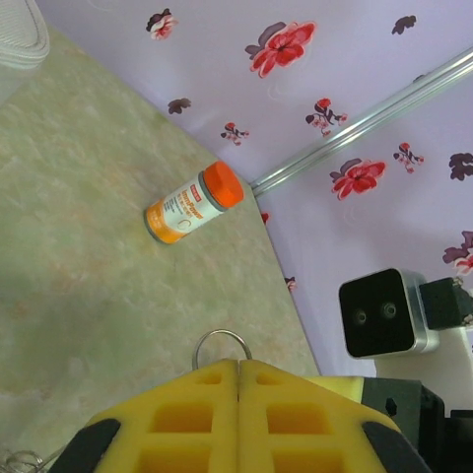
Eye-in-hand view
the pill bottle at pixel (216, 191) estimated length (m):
0.117
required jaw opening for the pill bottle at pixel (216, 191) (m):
0.048
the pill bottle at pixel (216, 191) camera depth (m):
0.413
